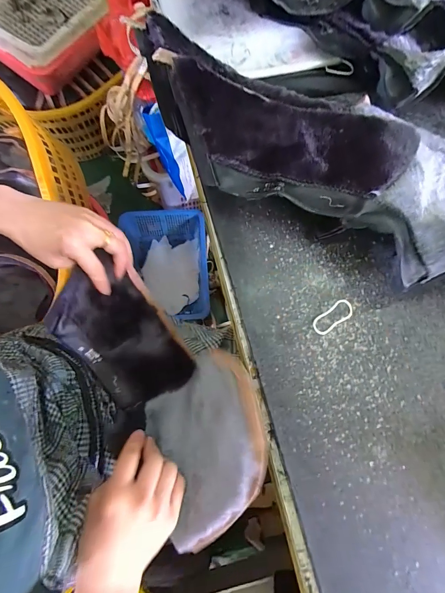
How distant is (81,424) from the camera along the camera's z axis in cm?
37.0

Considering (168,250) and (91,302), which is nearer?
(91,302)

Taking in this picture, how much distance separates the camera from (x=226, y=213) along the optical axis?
0.376 metres

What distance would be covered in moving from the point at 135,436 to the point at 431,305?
0.361 meters

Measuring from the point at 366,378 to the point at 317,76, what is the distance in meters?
0.442

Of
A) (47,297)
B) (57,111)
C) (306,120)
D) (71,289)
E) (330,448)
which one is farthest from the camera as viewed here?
(57,111)

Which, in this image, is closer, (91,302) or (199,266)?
(91,302)

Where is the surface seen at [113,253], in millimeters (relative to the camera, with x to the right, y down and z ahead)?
(-125, -49, 356)

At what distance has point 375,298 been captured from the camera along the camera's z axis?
350 millimetres

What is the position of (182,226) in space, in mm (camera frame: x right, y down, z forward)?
(-152, -269, 1196)

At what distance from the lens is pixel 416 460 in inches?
12.07

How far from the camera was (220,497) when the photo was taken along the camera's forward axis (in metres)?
0.290

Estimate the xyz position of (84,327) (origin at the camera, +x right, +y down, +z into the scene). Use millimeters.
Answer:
(-177, 40, 398)

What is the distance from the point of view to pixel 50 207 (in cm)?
33.4

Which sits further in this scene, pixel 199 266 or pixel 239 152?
pixel 199 266

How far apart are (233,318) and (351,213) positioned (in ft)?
0.555

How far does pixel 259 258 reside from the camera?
0.360m

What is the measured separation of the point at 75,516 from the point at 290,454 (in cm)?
21.5

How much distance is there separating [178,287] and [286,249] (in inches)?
32.62

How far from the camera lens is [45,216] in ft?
1.060

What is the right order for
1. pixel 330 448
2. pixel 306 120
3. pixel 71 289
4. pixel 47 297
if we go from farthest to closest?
1. pixel 47 297
2. pixel 71 289
3. pixel 306 120
4. pixel 330 448

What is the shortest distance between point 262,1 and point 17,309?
2.481 feet

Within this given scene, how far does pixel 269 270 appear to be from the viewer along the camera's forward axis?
0.355 m
